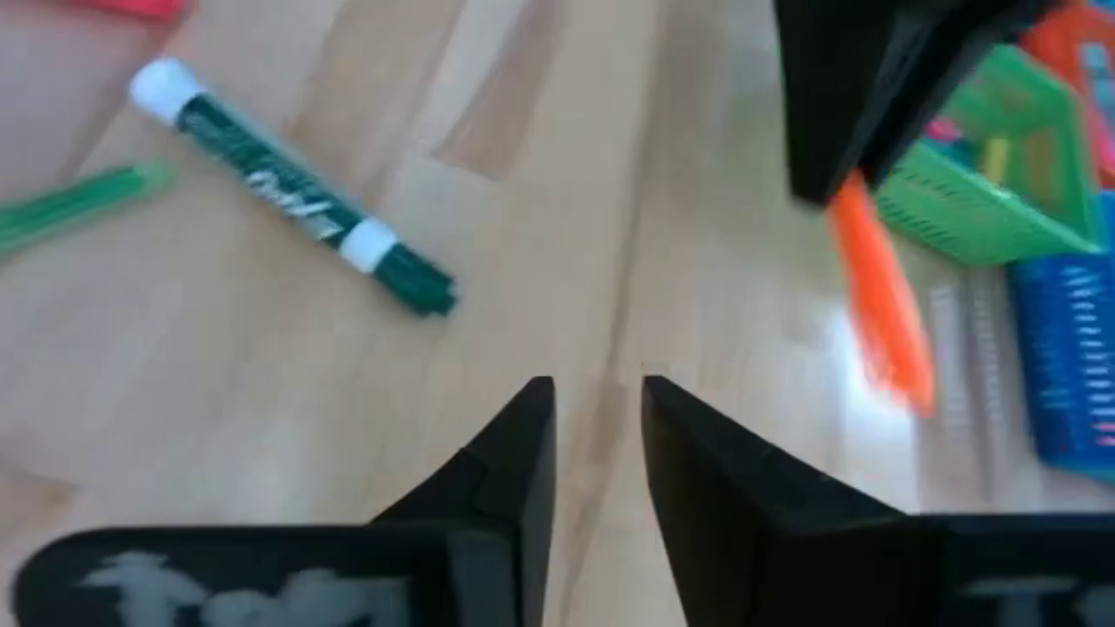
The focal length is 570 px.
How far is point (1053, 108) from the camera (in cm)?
32.0
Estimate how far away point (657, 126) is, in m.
0.27
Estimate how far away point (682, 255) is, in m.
0.25
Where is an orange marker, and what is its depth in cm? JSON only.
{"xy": [884, 305], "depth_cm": 15.3}
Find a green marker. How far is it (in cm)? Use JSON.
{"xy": [171, 96], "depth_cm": 17.5}
